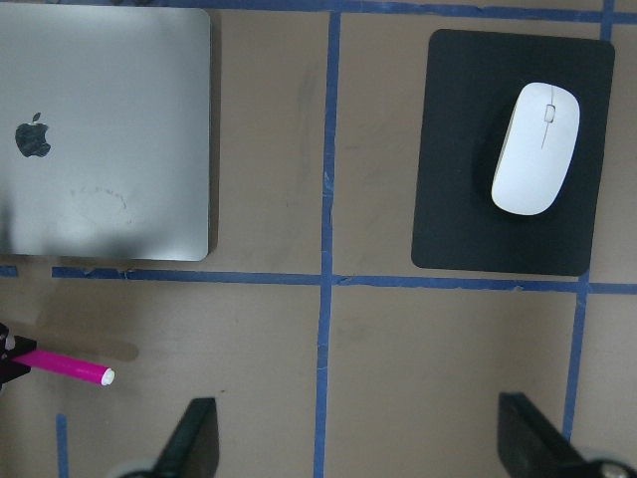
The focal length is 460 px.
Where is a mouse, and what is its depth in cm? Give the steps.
Position in the image: (535, 153)
Endpoints: (518, 214), (556, 86)
Size in pixels = √((556 - 518)² + (214 - 86)²) = 134 px
True size ≈ 11.3 cm
Depth = focal length × true size / size in pixels = 460 × 11.3 / 134 = 38.8 cm
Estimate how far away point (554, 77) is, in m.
0.41
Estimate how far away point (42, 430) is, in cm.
44.0
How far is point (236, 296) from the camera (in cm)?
42.6
